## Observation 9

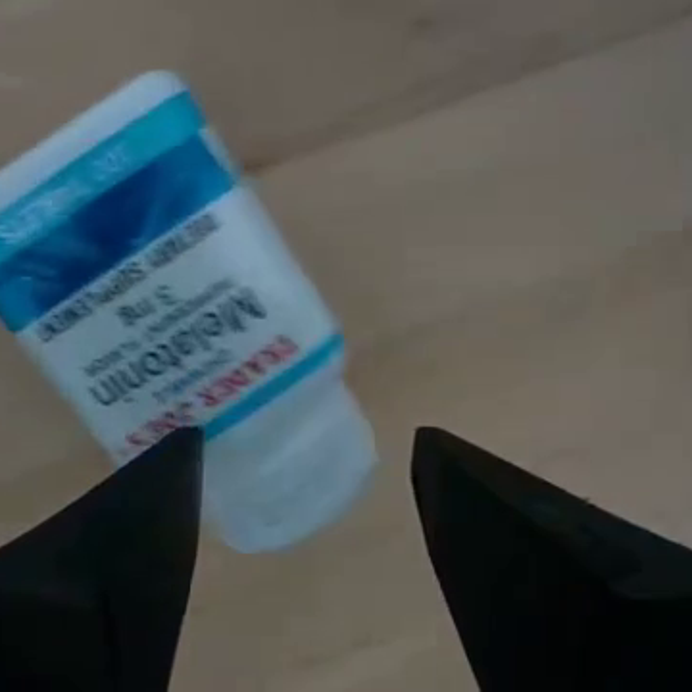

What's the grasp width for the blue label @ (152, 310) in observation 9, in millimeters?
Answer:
~49 millimeters.
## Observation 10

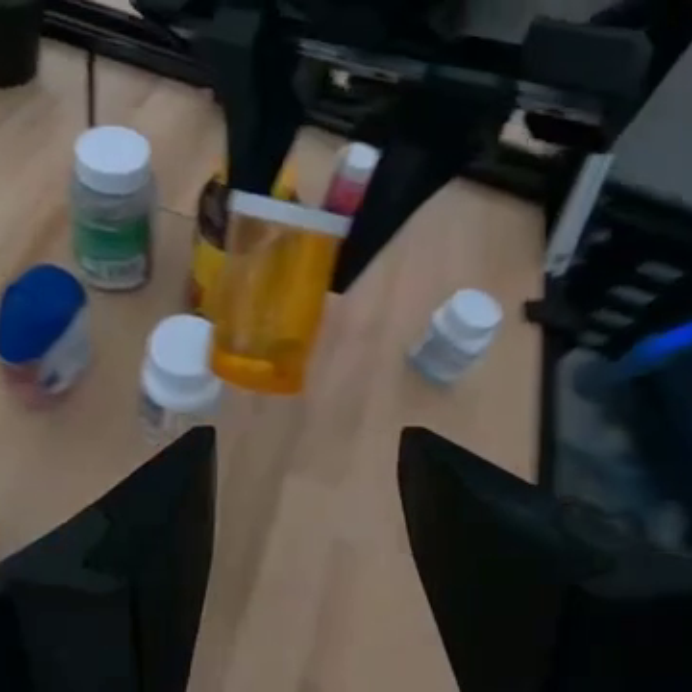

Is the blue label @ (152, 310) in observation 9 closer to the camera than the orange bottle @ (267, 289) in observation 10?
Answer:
Yep.
